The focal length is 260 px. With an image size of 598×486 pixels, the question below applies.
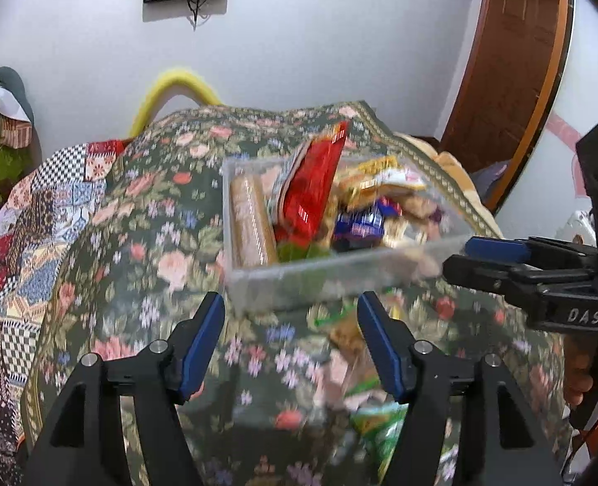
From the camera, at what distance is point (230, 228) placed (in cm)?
20.5

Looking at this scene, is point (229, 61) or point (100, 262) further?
point (229, 61)

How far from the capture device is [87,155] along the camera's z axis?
0.544 m

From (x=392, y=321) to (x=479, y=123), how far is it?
7.294ft

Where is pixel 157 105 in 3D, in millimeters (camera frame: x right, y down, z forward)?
(-729, -705, 1034)

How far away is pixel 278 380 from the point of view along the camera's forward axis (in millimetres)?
188

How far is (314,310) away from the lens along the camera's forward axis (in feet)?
0.782

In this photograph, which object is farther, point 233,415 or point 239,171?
point 239,171

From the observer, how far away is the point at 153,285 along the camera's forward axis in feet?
0.759

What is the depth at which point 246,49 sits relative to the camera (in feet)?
3.317

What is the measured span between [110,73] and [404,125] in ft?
6.766

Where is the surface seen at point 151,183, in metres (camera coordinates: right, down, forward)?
(-0.212, -0.083, 0.318)

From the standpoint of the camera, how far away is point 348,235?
0.264 m

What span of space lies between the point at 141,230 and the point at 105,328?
0.124 metres

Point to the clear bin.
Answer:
(333, 282)

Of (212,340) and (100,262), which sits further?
(100,262)

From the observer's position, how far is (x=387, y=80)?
1.435m

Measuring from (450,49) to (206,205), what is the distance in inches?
87.93
